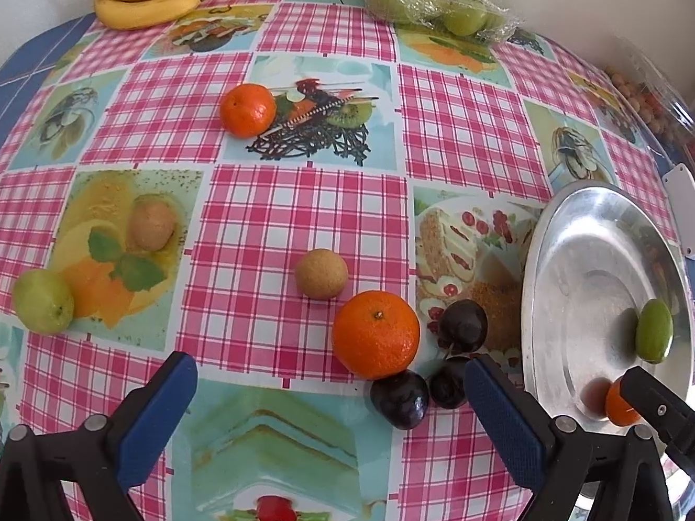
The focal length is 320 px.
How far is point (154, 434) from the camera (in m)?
0.072
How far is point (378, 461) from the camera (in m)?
0.140
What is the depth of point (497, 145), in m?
0.217
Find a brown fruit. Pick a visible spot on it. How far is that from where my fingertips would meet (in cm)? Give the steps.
Where the fingertips would meet: pixel (327, 343), depth ≈ 13.1 cm
Brown fruit: pixel (320, 272), depth ≈ 15.3 cm
Forward = object depth - fingertip depth = 15.3 - 13.1 = 2.2 cm
Right of the fingertips ≈ -0.3 cm
Down from the fingertips ≈ -2.9 cm
Straight-line distance = √(forward² + right² + down²) = √(2.2² + (-0.3)² + (-2.9)²) = 3.7 cm
